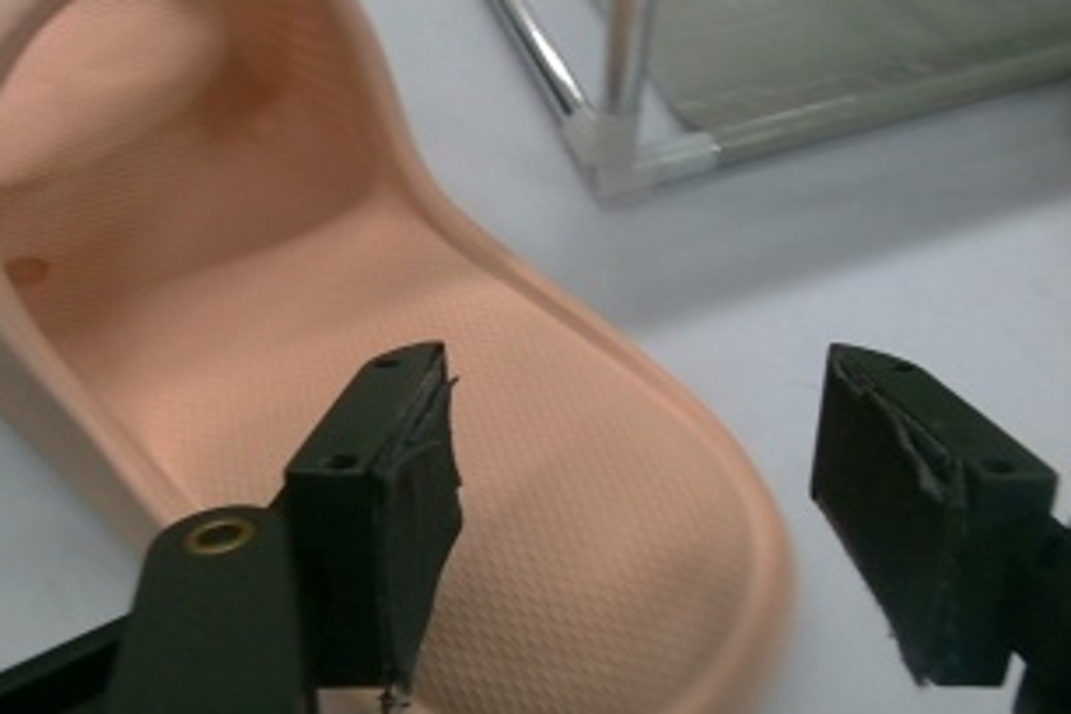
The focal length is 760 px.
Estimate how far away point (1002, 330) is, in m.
0.192
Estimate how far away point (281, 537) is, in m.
0.074
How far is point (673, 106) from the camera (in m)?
0.226
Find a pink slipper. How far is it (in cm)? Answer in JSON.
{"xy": [169, 232], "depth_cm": 17.0}
